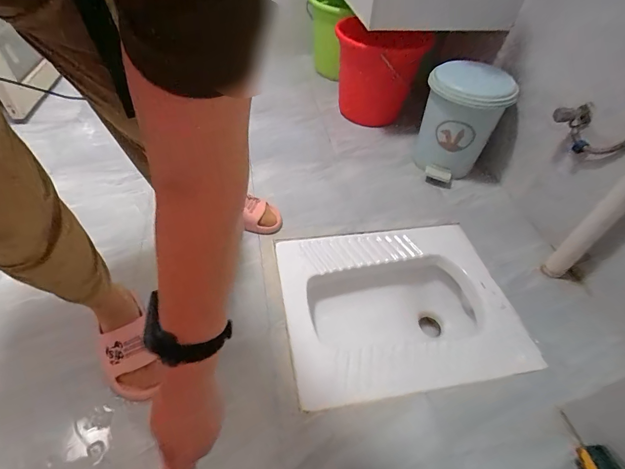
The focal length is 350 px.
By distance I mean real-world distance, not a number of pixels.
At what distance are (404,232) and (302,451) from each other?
23.95 inches

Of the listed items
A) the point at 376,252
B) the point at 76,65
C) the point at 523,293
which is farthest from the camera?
the point at 523,293

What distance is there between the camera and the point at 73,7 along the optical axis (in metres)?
0.40

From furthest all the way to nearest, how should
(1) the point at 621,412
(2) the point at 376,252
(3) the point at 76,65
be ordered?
1. (2) the point at 376,252
2. (1) the point at 621,412
3. (3) the point at 76,65

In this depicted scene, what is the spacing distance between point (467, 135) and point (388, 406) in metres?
0.76

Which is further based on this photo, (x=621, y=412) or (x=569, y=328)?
(x=569, y=328)

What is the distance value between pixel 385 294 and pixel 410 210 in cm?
42.3

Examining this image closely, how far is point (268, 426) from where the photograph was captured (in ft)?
2.15

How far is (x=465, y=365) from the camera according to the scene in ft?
3.10

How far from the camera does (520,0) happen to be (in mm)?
928

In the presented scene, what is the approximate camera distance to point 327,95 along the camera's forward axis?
141.9 cm

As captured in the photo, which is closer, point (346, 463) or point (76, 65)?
point (76, 65)

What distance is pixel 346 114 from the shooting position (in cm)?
135.6

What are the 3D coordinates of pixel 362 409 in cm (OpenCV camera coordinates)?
(9.9, 34.5, 68.2)

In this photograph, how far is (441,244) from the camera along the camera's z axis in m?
1.01

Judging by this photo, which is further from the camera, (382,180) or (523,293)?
(382,180)

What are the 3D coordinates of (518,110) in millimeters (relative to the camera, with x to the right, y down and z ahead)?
(640, -384, 1080)

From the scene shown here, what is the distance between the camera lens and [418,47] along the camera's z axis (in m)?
1.08

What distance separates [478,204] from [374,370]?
0.84 metres

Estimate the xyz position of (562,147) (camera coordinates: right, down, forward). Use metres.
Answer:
(0.640, -0.222, 0.888)

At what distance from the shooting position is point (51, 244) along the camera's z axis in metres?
0.47

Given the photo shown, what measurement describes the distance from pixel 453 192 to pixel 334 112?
0.57 m

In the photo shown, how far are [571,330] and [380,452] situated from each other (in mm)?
686
